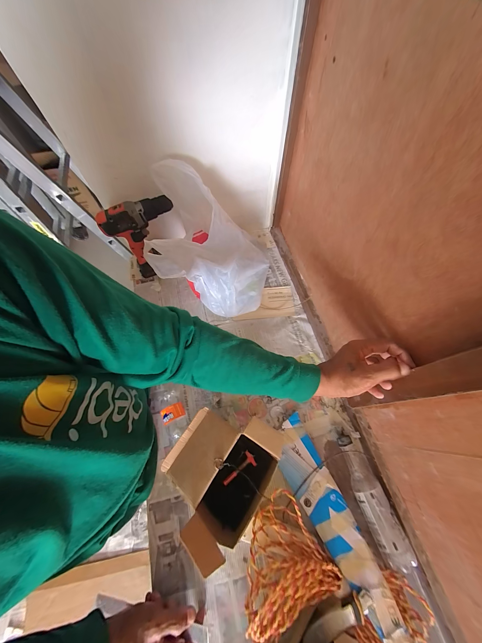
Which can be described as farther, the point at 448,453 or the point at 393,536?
the point at 393,536

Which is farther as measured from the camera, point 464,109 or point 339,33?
point 339,33

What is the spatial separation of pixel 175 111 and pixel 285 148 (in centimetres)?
26.9

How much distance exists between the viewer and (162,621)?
1.121 feet

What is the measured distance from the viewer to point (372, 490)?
0.425 meters

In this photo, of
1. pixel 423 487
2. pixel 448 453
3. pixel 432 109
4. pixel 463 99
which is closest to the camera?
pixel 463 99

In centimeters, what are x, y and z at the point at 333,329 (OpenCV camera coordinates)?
(23.4, 2.0, 55.1)

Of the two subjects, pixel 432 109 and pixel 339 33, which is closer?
pixel 432 109

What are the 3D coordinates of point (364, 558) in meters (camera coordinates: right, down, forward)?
(0.215, 0.411, 0.376)

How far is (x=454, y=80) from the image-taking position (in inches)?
8.33

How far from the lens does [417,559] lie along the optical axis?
39.2 cm

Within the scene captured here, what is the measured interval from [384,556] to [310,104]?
34.06 inches

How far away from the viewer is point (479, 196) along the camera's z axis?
214mm

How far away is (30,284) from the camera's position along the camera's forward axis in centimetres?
15.5

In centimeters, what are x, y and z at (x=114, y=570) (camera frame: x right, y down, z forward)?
(-35.3, 69.5, 60.7)

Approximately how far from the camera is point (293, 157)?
526 mm

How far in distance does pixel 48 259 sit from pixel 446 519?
24.34 inches

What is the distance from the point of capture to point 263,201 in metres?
0.682

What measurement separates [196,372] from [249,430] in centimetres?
20.0

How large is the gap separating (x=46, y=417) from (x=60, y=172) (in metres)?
2.145

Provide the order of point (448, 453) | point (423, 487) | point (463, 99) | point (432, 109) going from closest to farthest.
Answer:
point (463, 99), point (432, 109), point (448, 453), point (423, 487)

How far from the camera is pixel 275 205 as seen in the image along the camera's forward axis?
0.682m

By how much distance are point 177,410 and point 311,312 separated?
42.8 cm
